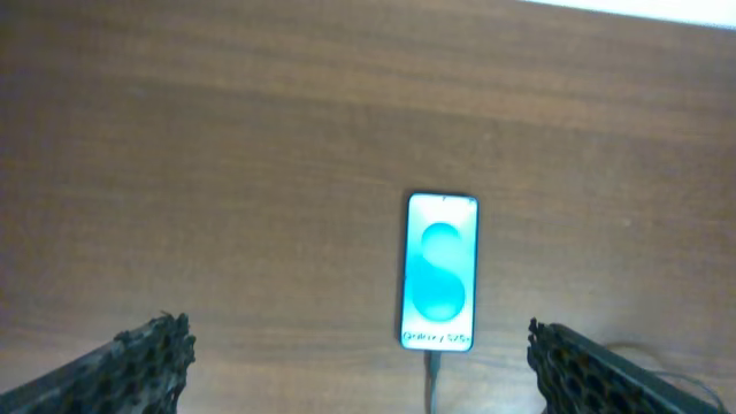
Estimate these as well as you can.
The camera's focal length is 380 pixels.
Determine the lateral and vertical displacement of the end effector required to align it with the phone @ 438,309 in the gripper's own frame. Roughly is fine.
right 7 cm and down 19 cm
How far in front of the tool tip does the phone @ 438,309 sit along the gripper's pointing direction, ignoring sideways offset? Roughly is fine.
roughly 23 cm
